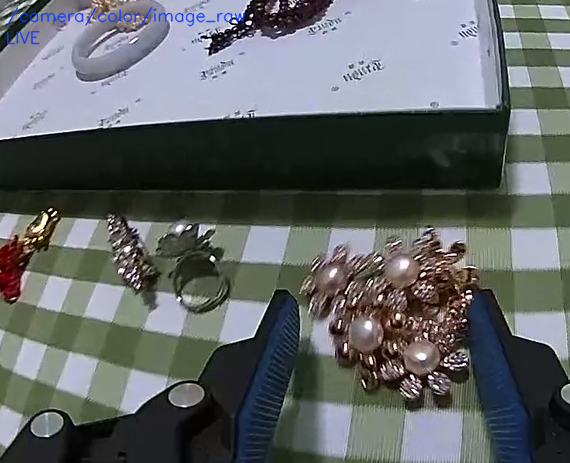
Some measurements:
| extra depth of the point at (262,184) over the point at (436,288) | 1.8 in |
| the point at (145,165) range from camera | 7.1 in |
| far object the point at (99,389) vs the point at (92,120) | The point at (92,120) |
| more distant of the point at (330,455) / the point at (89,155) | The point at (89,155) |
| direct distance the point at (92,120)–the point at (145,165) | 3.4 in |
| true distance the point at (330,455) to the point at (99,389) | 3.1 in |
